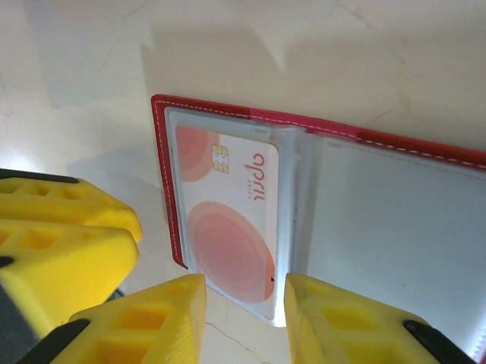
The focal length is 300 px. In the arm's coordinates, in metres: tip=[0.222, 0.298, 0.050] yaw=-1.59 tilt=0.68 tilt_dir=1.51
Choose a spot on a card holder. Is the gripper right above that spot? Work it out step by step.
Card holder: pixel (373, 212)
Going straight down, the gripper lands at: (290, 248)
Offset right in the image ≈ 0.025 m
Offset up in the image ≈ 0.023 m
Image right, in the arm's axes = (cos(yaw), sin(yaw)) = (cos(-1.59), sin(-1.59)) = (-0.019, -1.000)
Image up, in the arm's axes = (-sin(yaw), cos(yaw)) = (1.000, -0.019)
Move = offset right × image right + offset up × image up = 0.025 × (-0.019, -1.000) + 0.023 × (1.000, -0.019) = (0.023, -0.025) m
Goal = tip + move = (0.222, 0.298) + (0.023, -0.025) = (0.245, 0.273) m
Length of the move = √(0.023² + (-0.025)²) = 0.034 m
Lined up (within 0.02 m)? 0.034 ≥ 0.02, so no
